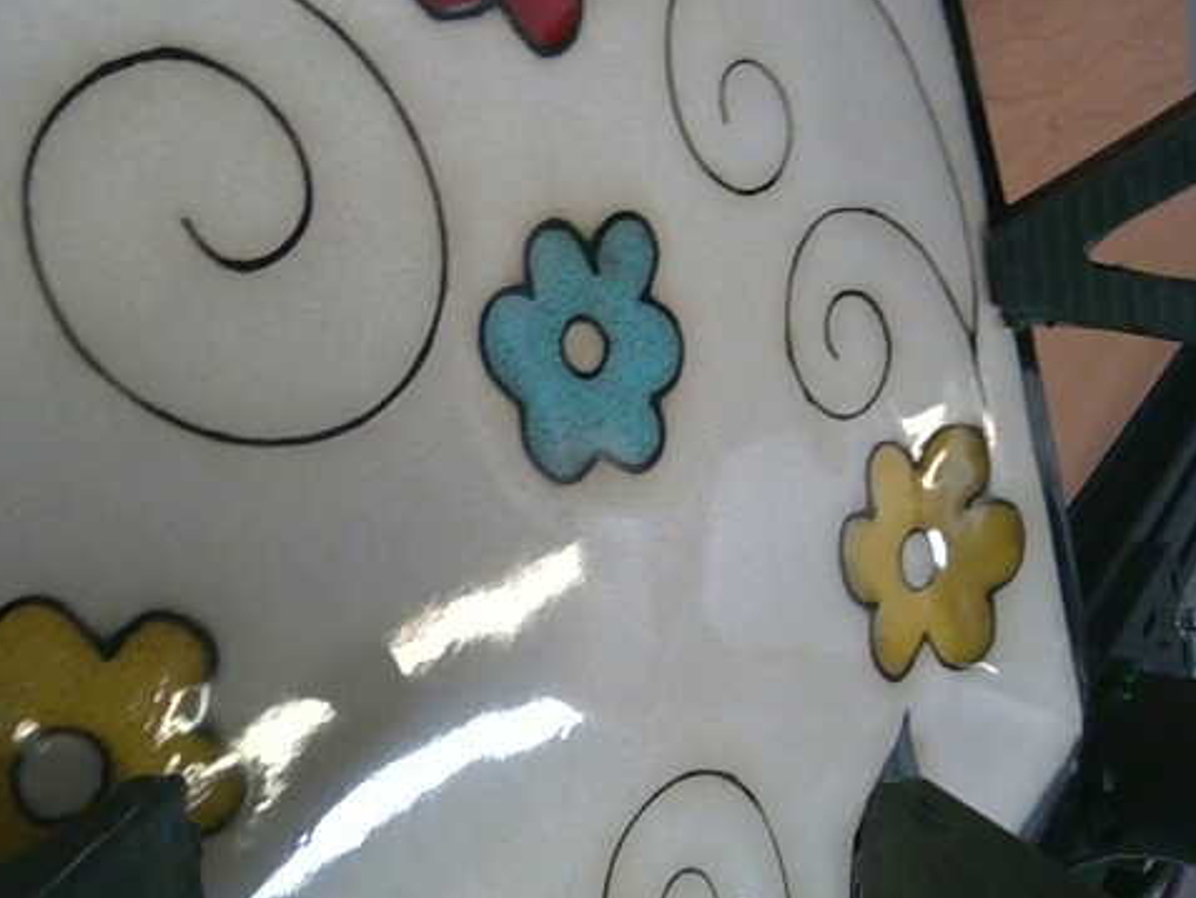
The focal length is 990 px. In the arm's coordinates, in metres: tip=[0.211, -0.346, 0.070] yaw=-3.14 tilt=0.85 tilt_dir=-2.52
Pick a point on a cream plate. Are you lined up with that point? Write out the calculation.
Cream plate: pixel (379, 357)
Where the gripper would land, going straight down: (389, 792)
Gap right in the picture ≈ -0.001 m
Gap up in the picture ≈ 0.050 m
Picture right, in the arm's axes = (cos(yaw), sin(yaw)) = (cos(-3.14), sin(-3.14)) = (-1.000, -0.002)
Picture up, in the arm's axes = (-sin(yaw), cos(yaw)) = (0.002, -1.000)
Move = gap right × picture right + gap up × picture up = -0.001 × (-1.000, -0.002) + 0.050 × (0.002, -1.000) = (0.001, -0.050) m
Goal = tip + move = (0.211, -0.346) + (0.001, -0.050) = (0.212, -0.396) m
Distance to move = √(0.001² + (-0.050)²) = 0.050 m
Lined up (within 0.02 m)? 0.050 ≥ 0.02, so no
